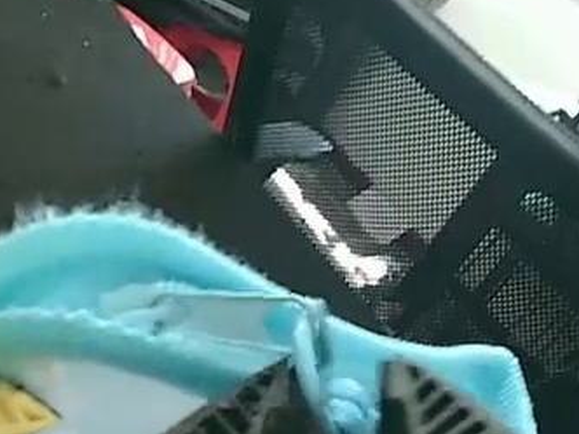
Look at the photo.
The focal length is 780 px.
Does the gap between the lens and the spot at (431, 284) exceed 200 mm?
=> yep
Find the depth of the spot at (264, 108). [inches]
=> 24.2 in
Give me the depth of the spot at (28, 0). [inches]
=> 25.3 in
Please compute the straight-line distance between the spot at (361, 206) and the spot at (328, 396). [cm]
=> 43.6 cm
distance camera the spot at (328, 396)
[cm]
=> 13.4 cm
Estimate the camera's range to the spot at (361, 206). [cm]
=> 56.6 cm
